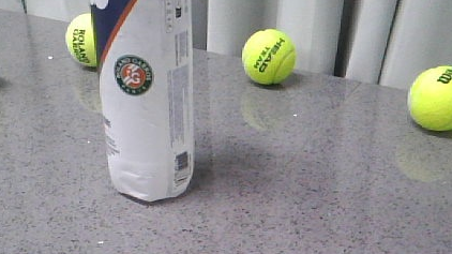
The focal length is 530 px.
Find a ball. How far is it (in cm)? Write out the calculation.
Location: (441, 98)
Endpoints: (436, 68), (448, 130)
Size in pixels = sqrt((448 - 436)^2 + (130 - 68)^2) = 63 px
Physical size ≈ 6.5 cm
Distance from the camera = focal length * physical size / size in pixels = 530 * 6.5 / 63 = 54.7 cm
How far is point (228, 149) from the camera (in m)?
0.53
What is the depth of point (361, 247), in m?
0.41
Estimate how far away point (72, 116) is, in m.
0.59
